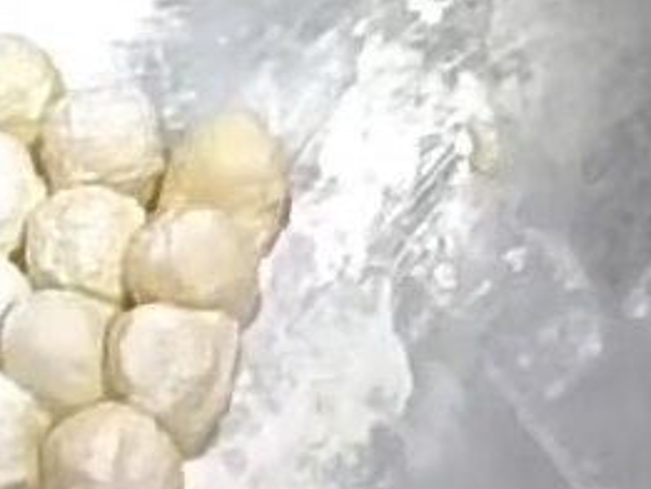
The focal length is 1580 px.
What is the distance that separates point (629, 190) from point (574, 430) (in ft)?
0.410

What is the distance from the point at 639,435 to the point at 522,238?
4.26 inches

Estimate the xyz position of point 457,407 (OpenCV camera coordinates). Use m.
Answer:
(0.060, 0.074, 0.714)

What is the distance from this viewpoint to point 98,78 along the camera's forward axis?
0.769m

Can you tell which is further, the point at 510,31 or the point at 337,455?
the point at 510,31

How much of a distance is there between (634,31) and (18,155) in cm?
31.3

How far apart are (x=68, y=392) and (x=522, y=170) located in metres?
0.246

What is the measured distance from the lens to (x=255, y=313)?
0.727m

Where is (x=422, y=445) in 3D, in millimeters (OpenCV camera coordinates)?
(44, 90, 707)

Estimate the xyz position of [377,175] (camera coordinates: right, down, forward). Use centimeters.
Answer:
(2.5, -3.3, 76.2)

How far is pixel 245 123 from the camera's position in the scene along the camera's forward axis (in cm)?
71.7

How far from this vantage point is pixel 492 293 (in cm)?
73.7

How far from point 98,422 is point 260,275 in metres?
0.123

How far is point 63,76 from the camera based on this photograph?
760 mm

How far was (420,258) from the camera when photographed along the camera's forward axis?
0.745m

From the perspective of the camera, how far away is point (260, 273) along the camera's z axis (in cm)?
73.4

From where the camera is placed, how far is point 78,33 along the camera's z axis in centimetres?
78.2

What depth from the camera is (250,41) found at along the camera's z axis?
78.7 cm

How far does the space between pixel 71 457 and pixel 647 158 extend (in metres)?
0.315
